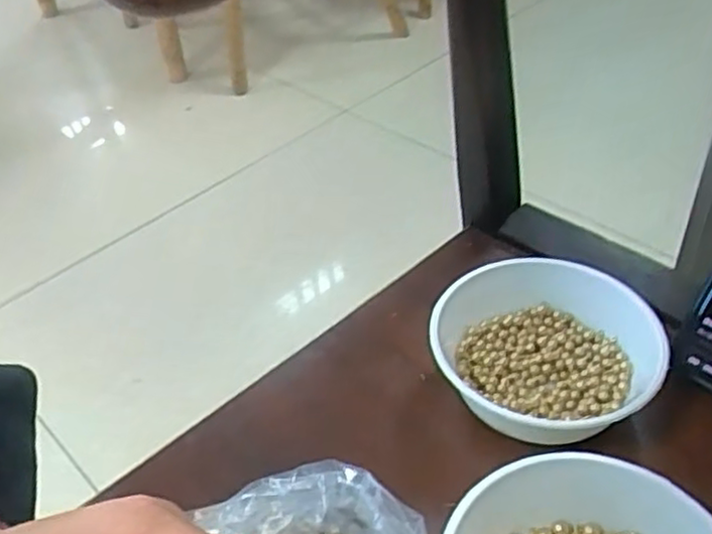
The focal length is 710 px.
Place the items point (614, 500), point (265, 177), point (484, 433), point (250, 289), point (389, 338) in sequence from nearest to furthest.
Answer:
point (614, 500), point (484, 433), point (389, 338), point (250, 289), point (265, 177)

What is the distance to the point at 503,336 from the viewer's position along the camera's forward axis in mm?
404

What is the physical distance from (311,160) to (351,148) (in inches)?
3.48

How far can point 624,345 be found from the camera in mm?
385

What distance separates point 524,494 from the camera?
307mm

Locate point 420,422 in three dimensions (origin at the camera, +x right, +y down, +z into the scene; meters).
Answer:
(0.035, 0.085, 0.388)

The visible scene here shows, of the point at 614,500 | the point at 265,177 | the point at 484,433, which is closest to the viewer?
the point at 614,500

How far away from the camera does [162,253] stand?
1306mm

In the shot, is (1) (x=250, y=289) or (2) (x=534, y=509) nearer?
(2) (x=534, y=509)

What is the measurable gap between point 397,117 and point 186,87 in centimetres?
56.3

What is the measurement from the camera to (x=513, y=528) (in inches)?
12.17

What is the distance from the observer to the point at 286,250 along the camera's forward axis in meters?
1.31

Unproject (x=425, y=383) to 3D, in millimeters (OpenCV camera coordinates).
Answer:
(39, 66, 402)

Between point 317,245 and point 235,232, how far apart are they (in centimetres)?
16.3

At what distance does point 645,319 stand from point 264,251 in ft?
3.26

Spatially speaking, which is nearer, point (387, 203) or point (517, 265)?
point (517, 265)

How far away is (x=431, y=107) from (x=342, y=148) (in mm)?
208

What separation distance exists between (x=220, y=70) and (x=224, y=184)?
0.47 metres

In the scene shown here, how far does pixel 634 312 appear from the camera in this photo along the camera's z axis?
15.07 inches

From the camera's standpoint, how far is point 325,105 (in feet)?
5.38

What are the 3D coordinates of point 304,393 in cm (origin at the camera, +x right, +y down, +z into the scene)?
(-3.0, 7.3, 41.0)

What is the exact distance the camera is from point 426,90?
1524 millimetres

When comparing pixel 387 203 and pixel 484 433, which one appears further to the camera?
pixel 387 203
